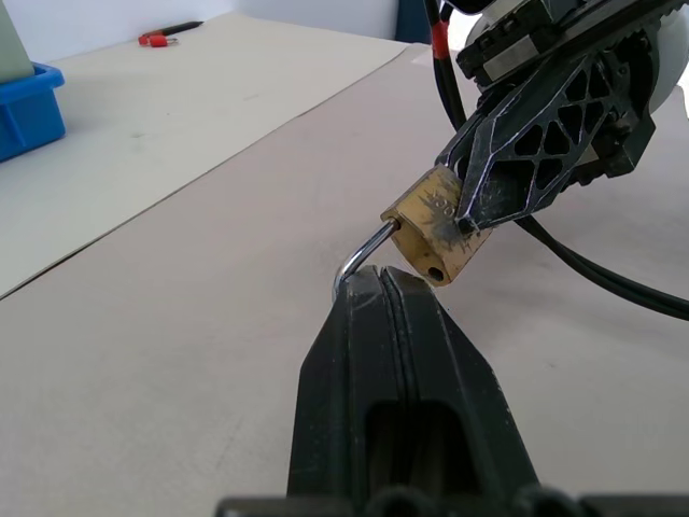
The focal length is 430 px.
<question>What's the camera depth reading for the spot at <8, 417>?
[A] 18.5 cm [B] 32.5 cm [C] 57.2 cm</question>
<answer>[A]</answer>
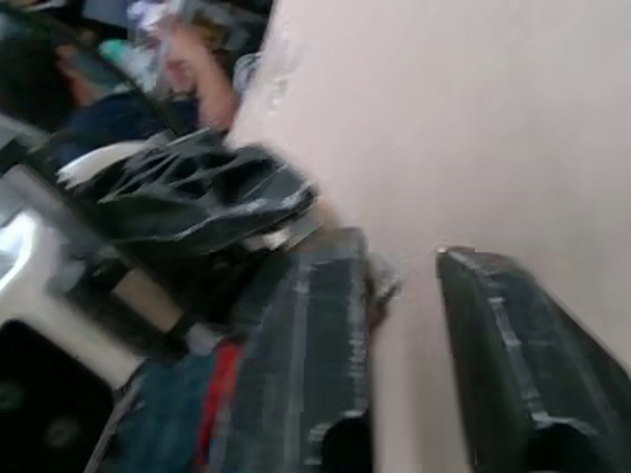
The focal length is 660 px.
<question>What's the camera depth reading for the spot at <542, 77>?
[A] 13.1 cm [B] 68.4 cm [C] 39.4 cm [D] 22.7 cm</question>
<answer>[D]</answer>
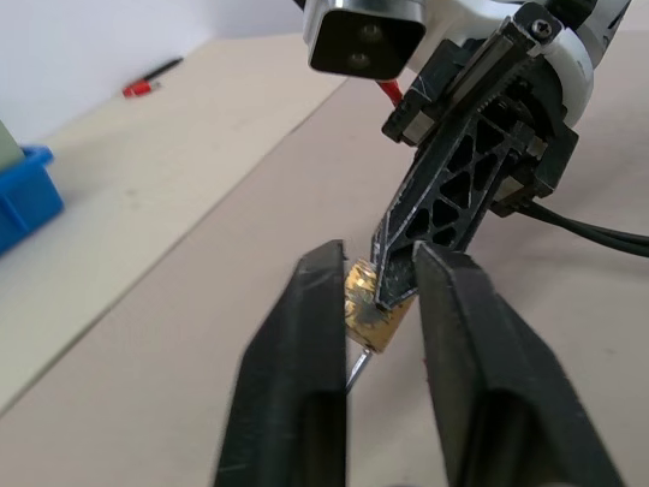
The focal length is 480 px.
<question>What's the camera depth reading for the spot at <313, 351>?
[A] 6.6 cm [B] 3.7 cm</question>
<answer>[A]</answer>
